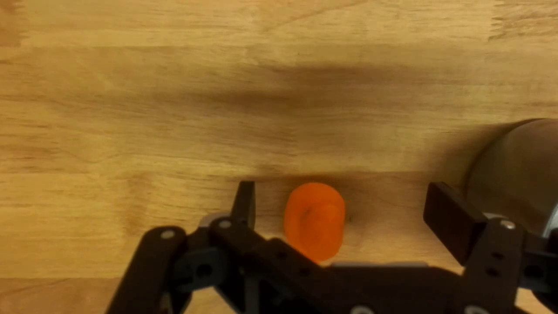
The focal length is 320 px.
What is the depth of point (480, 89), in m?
0.191
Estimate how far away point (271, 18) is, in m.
0.183
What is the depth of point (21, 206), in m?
0.213
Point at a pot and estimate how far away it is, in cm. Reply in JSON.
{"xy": [515, 174], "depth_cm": 16.2}
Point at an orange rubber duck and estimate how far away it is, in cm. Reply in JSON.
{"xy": [314, 218], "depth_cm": 17.8}
